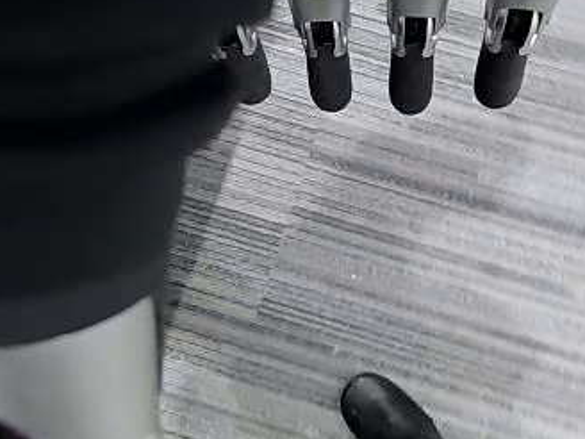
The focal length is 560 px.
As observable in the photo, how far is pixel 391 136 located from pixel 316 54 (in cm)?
46.9

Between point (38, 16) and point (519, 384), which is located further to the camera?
point (519, 384)

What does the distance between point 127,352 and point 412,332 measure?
54.9cm

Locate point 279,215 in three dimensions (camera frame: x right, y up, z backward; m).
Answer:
(-0.016, 0.006, -0.631)

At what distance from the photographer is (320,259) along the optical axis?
24.28 inches

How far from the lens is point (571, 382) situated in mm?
558

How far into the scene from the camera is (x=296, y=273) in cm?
61.7

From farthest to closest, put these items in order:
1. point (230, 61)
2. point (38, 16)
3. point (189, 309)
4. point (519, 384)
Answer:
point (189, 309)
point (519, 384)
point (230, 61)
point (38, 16)

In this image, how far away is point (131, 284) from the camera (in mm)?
67

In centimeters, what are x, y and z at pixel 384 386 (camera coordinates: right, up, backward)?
(9.3, -17.1, -57.2)

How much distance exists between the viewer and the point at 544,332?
1.871 feet

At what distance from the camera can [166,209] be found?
6.9 centimetres

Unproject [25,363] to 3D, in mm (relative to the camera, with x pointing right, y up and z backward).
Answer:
(-27, -15, -62)

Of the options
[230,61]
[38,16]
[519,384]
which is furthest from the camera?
[519,384]

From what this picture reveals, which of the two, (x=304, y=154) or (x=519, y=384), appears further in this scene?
(x=304, y=154)

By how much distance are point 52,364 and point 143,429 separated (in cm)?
2.4

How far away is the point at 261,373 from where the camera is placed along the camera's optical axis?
1.978 feet

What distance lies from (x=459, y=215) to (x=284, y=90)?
247mm

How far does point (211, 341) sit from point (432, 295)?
0.24 meters

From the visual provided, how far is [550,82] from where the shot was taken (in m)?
0.62

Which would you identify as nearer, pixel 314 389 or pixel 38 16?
pixel 38 16

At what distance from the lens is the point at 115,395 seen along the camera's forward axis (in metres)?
0.07

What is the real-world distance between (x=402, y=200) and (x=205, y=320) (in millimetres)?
249
